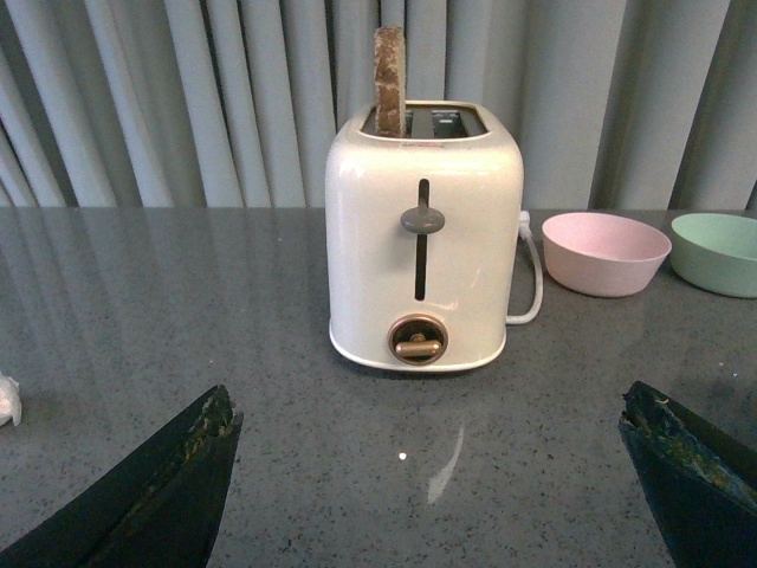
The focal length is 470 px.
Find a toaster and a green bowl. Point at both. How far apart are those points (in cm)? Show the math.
Toaster: at (424, 204), depth ≈ 26.8 cm
Green bowl: at (713, 255), depth ≈ 42.7 cm
Difference in the image plane ≈ 28.1 cm
Depth difference = 42.7 − 26.8 = 15.9 cm
Straight-line distance = √(difference in the image plane² + depth difference²) = √(28.1² + 15.9²) = 32.3 cm
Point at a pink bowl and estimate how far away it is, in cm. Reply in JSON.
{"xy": [606, 269], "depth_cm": 41.7}
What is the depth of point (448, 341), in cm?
31.3
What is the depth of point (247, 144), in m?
0.611
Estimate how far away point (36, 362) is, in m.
0.360
